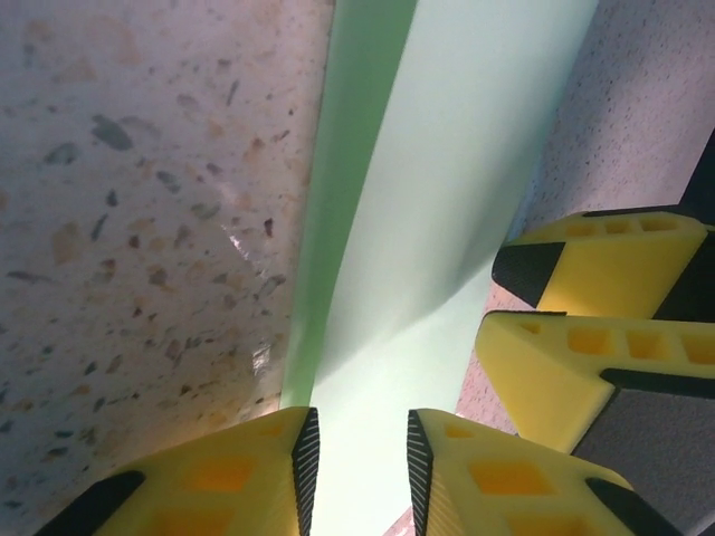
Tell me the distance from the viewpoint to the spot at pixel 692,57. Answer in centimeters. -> 25.3 cm
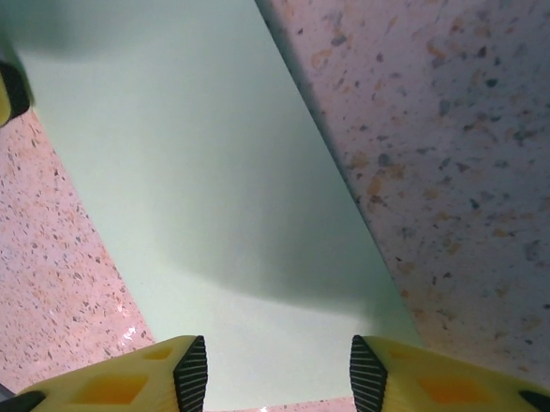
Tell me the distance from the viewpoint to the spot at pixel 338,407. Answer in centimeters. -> 11.2 cm
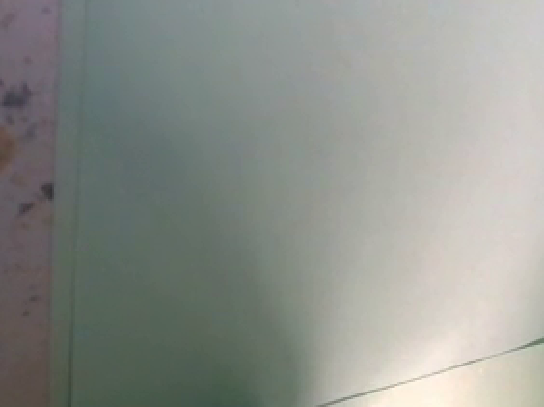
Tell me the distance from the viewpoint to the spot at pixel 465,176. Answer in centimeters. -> 9.8 cm
